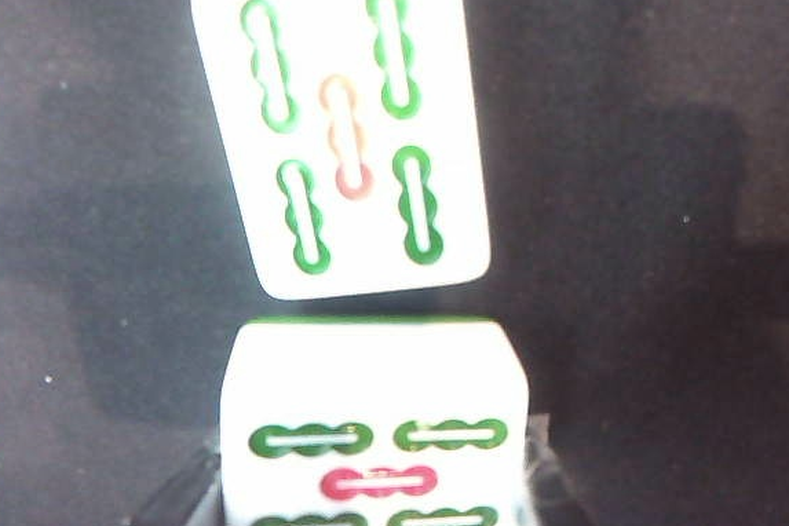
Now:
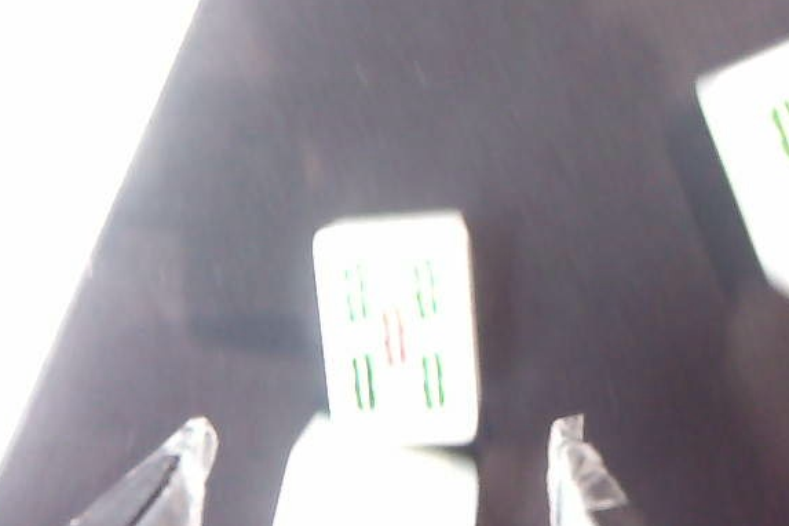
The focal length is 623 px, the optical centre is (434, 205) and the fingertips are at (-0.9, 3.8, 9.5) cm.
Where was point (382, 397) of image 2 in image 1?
[339, 251]
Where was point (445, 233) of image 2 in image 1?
out of view
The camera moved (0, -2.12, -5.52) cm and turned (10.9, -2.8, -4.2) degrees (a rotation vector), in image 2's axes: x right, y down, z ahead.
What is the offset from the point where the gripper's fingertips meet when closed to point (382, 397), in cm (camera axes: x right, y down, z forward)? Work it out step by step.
Match in image 1: (339, 251)
Lens distortion: small
Corrected for the turn = (339, 251) rotated by (-10.9, 2.8, 4.2) degrees = (360, 366)
Shift in y = 366 − 397 = -31 px
Pixels from centre = 366 − 205 = 161 px
Depth = (focal length × move down − pixels from centre × move ahead) / shift = (623 × (-2.12) − 161 × (-5.52)) / (-31) = (-1320.76 − (-888.72)) / (-31) = -432.04 / (-31) = 13.9 cm
Right of the camera = (x − centre x) × depth / focal length = (382 − 434) × 13.9 / 623 = -1.2 cm
Down from the camera = (y − centre y) × depth / focal length = (397 − 205) × 13.9 / 623 = 4.3 cm
Offset = (right, down, depth) − fingertips = (-1.2, 4.3, 13.9) − (-0.9, 3.8, 9.5) = (-0.3, 0.5, 4.4) cm
Between the fingers? no
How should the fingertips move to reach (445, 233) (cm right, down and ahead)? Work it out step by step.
Match in image 1: out of view, so can't triangulate
Estimated depth ≈ 14.0 cm
Right of the camera = (x − centre x) × depth / focal length = (445 − 434) × 14.0 / 623 = 0.2 cm
Down from the camera = (y − centre y) × depth / focal length = (233 − 205) × 14.0 / 623 = 0.6 cm
Offset = (right, down, depth) − fingertips = (0.2, 0.6, 14.0) − (-0.9, 3.8, 9.5) = (1.1, -3.2, 4.5) cm
Between the fingers? no
